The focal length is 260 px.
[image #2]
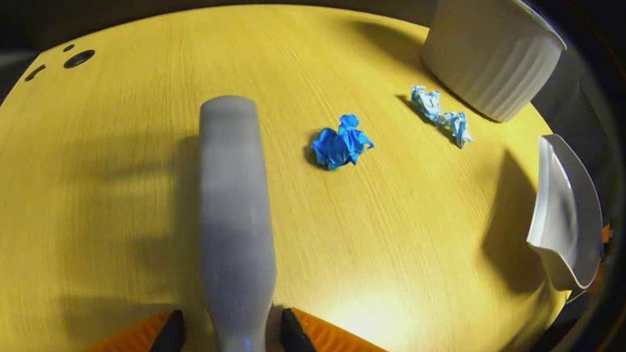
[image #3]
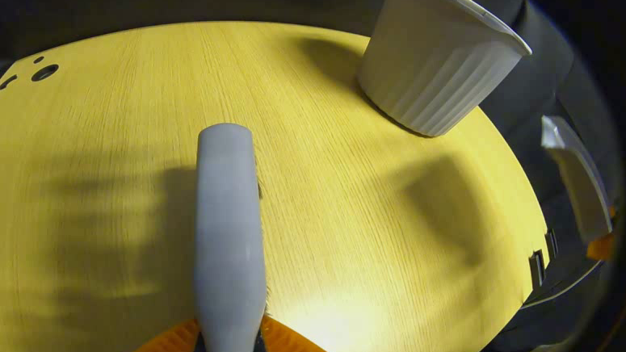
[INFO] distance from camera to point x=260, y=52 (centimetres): 40.9
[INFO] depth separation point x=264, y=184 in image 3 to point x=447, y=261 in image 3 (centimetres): 4.1
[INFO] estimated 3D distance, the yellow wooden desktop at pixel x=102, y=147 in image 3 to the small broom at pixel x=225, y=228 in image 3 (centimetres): 20.7
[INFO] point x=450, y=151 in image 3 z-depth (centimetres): 44.7
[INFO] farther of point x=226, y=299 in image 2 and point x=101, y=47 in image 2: point x=101, y=47 in image 2
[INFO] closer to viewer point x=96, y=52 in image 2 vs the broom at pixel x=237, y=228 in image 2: broom at pixel x=237, y=228 in image 2
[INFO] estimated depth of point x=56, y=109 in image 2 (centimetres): 17.6
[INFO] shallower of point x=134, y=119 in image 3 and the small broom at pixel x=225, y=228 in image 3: small broom at pixel x=225, y=228 in image 3
